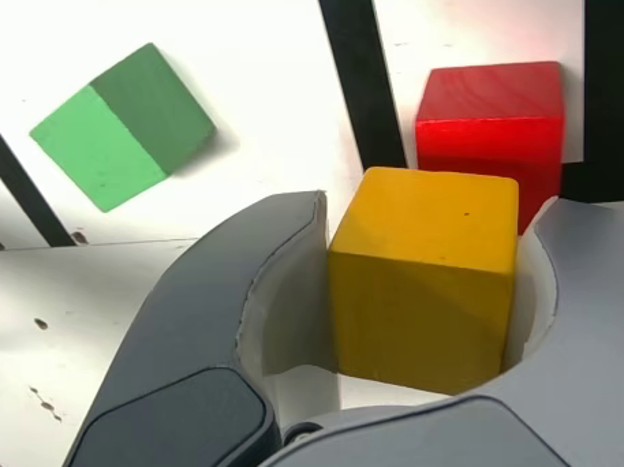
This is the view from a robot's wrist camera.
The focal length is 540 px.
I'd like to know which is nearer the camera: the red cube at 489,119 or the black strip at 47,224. red cube
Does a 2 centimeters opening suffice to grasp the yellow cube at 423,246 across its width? nope
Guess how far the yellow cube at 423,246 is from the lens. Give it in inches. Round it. 4
